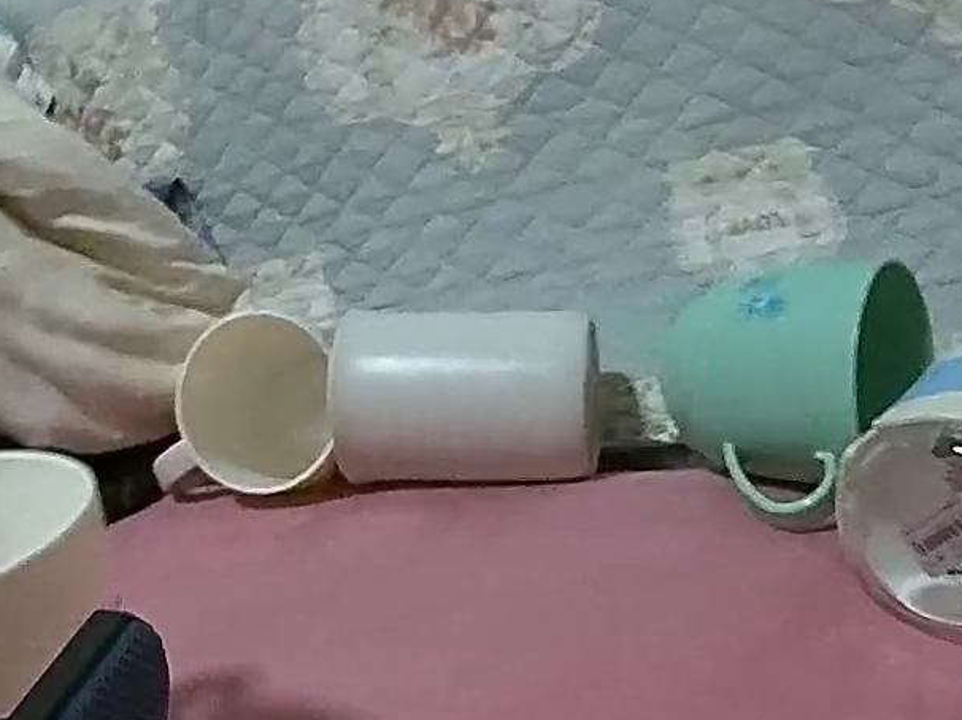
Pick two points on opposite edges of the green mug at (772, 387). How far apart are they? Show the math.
Real span: about 9.3 cm
Endpoints: (722, 467), (853, 262)
Span in the image = sqrt((853 - 722)^2 + (467 - 262)^2) = 243 px
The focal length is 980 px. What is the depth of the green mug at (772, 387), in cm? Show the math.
Depth = focal length * real span / span in the image = 980 * 9.3 / 243 = 37.5 cm
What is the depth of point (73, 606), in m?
0.171
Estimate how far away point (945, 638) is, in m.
0.284
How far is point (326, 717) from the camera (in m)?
0.270
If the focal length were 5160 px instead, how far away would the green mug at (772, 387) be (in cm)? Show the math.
Depth = focal length * real span / span in the image = 5160 * 9.3 / 243 = 197.5 cm
